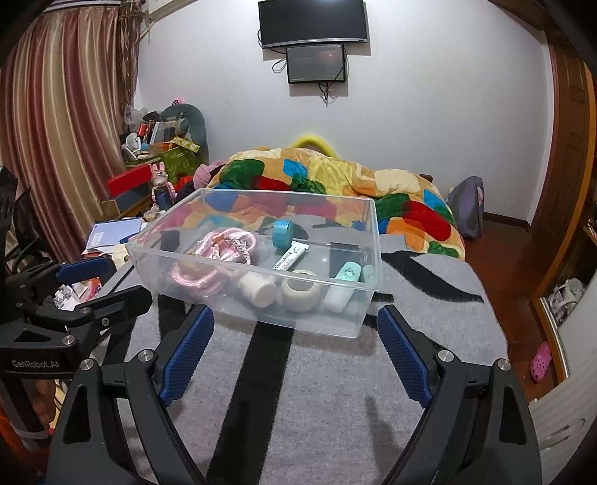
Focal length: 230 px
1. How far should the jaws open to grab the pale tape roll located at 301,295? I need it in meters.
0.031 meters.
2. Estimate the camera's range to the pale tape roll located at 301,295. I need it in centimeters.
17.7 centimeters.
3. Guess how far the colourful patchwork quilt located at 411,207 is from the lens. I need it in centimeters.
62.4 centimeters.
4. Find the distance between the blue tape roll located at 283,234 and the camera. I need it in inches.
11.6 inches.
